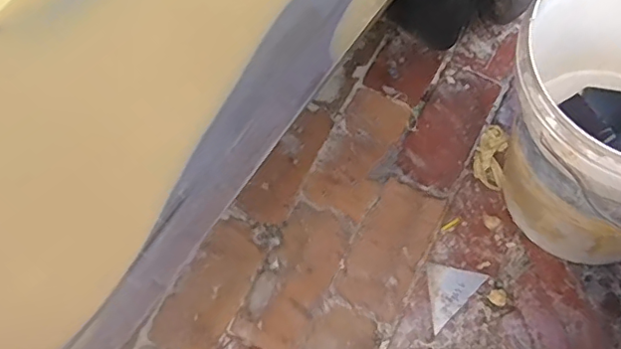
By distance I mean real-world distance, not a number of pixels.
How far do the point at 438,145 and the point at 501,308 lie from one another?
0.924 ft

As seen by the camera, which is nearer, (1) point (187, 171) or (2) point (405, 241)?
(1) point (187, 171)

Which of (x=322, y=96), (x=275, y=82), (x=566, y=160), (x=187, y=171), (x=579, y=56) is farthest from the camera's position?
(x=322, y=96)

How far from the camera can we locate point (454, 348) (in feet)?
2.490

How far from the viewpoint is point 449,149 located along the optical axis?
88.9 centimetres

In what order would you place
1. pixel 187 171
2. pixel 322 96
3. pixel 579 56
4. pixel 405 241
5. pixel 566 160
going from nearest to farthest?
pixel 187 171 < pixel 566 160 < pixel 579 56 < pixel 405 241 < pixel 322 96

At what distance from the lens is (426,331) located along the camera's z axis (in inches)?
30.57

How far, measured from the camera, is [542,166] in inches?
24.57

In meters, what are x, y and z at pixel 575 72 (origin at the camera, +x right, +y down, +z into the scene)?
(0.382, -0.147, 0.764)

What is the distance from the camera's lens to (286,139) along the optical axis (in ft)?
3.094

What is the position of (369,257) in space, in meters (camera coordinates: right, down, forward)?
(0.093, 0.127, 0.837)

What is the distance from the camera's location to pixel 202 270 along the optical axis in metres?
0.863

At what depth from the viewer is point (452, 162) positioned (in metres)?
0.880

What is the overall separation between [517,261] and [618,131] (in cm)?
23.3

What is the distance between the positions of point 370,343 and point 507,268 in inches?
9.10

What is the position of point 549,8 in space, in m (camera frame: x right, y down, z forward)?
(0.308, -0.213, 0.691)

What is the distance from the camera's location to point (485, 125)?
34.96 inches

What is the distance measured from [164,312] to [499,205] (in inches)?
20.99

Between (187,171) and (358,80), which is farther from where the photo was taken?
(358,80)

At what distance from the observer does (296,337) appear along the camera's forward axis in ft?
2.643

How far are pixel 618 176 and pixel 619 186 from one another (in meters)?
0.016

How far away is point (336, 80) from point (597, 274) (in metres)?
0.521

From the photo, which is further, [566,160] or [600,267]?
[600,267]
